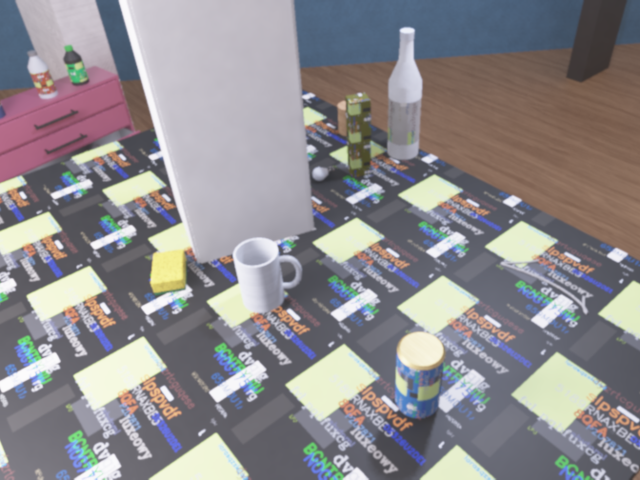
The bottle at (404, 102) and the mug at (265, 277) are 56.9 cm apart.
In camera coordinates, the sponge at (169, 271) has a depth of 104.8 cm.
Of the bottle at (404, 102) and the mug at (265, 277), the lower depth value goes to the mug.
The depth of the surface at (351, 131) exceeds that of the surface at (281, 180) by 16.8 cm.
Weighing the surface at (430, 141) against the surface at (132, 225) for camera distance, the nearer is the surface at (132, 225).
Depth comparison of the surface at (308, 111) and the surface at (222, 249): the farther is the surface at (308, 111).
